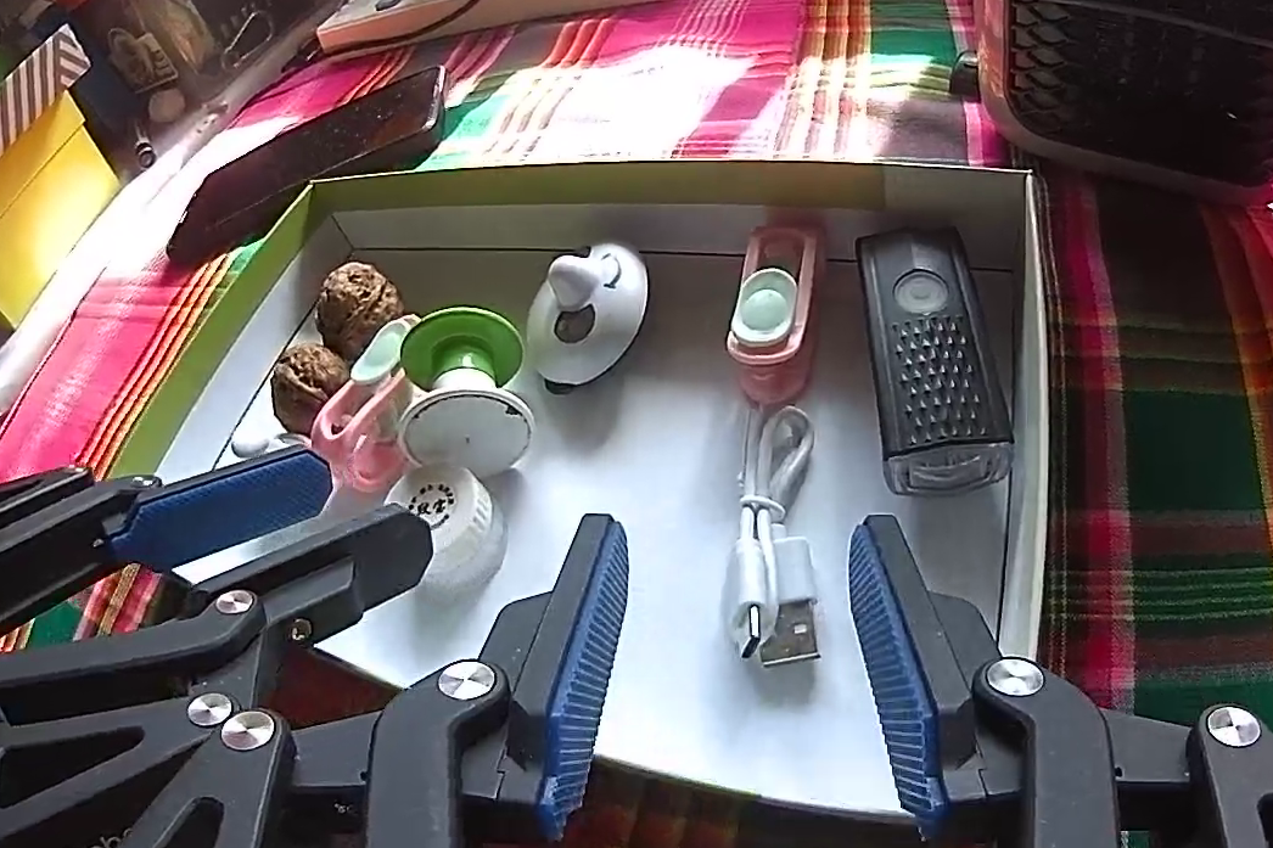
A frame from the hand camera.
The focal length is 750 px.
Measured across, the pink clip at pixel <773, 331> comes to 0.02 m.
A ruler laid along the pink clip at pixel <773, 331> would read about 0.05 m.
